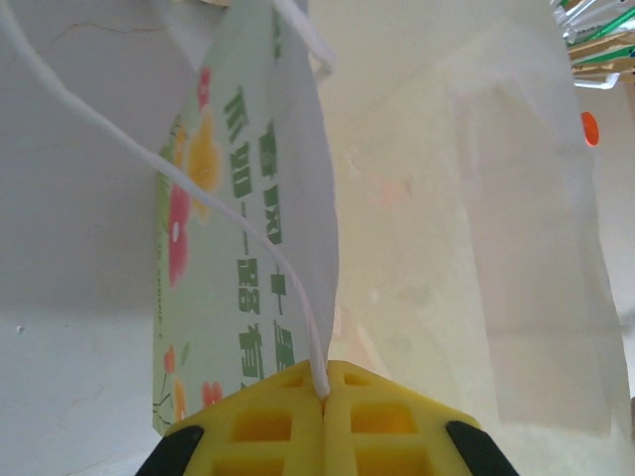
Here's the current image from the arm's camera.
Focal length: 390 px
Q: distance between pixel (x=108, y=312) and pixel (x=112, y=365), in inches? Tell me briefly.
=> Pixel (x=108, y=312) and pixel (x=112, y=365) sit about 1.6in from each other.
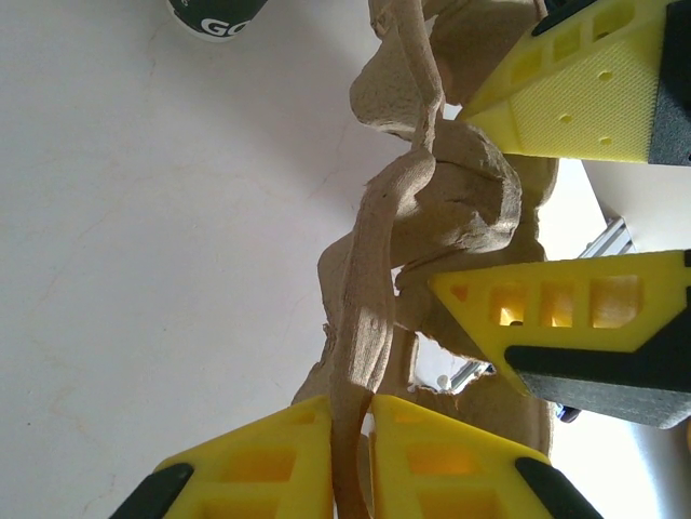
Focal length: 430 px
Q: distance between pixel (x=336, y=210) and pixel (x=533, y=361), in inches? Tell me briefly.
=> Pixel (x=336, y=210) and pixel (x=533, y=361) sit about 11.6in from each other.
